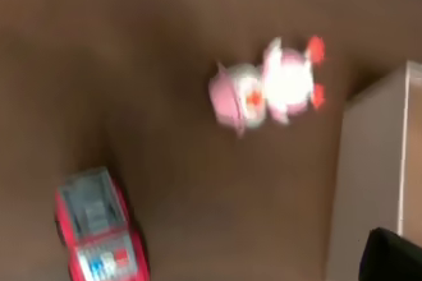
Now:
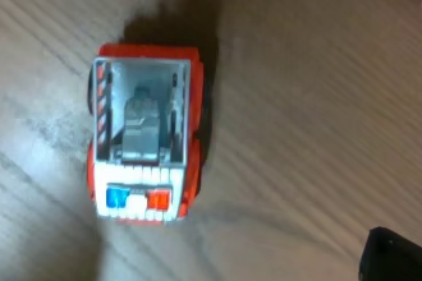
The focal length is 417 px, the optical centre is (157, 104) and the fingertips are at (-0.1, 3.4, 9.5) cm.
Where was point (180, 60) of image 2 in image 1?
[100, 169]
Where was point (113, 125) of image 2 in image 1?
[77, 216]
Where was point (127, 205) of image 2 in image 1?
[102, 262]
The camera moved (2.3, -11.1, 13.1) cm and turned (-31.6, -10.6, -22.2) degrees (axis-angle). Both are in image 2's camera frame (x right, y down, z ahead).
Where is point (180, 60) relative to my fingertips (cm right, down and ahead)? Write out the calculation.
Match in image 1: (100, 169)
Lens distortion: small
Corrected for the turn = (100, 169) rotated by (31.6, 10.6, 22.2) degrees = (202, -78)
Shift in y = -78 - 60 = -138 px
Pixels from centre = -78 - 104 = -182 px
Depth = (focal length × move down - pixels from centre × move ahead) / shift = (417 × (-11.1) - (-182) × 13.1) / (-138) = (-4628.7 - (-2384.2)) / (-138) = -2244.5 / (-138) = 16.3 cm
Right of the camera = (x - centre x) × depth / focal length = (180 - 157) × 16.3 / 417 = 0.9 cm
Down from the camera = (y - centre y) × depth / focal length = (60 - 104) × 16.3 / 417 = -1.7 cm
Offset = (right, down, depth) - fingertips = (0.9, -1.7, 16.3) - (-0.1, 3.4, 9.5) = (1.0, -5.1, 6.8) cm
Between the fingers? no
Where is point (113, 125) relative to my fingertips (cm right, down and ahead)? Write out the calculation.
Match in image 1: (77, 216)
Lens distortion: small
Corrected for the turn = (77, 216) rotated by (31.6, 10.6, 22.2) degrees = (163, -39)
Shift in y = -39 - 125 = -164 px
Pixels from centre = -39 - 104 = -143 px
Depth = (focal length × move down - pixels from centre × move ahead) / shift = (417 × (-11.1) - (-143) × 13.1) / (-164) = (-4628.7 - (-1873.3)) / (-164) = -2755.4 / (-164) = 16.8 cm
Right of the camera = (x - centre x) × depth / focal length = (113 - 157) × 16.8 / 417 = -1.8 cm
Down from the camera = (y - centre y) × depth / focal length = (125 - 104) × 16.8 / 417 = 0.8 cm
Offset = (right, down, depth) - fingertips = (-1.8, 0.8, 16.8) - (-0.1, 3.4, 9.5) = (-1.7, -2.6, 7.3) cm
Between the fingers? no
